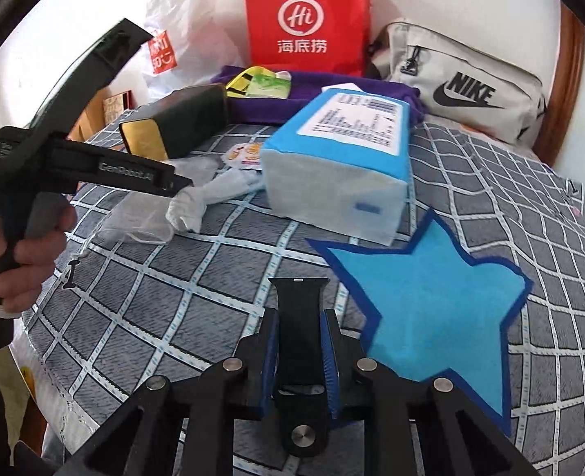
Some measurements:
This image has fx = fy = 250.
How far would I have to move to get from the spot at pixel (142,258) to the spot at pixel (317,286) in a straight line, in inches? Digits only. 4.9
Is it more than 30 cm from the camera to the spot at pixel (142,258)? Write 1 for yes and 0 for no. 0
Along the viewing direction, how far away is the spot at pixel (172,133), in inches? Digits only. 8.9
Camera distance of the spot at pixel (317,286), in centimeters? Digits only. 13.4
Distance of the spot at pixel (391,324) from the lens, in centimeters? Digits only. 12.0
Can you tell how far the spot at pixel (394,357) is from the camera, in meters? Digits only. 0.106
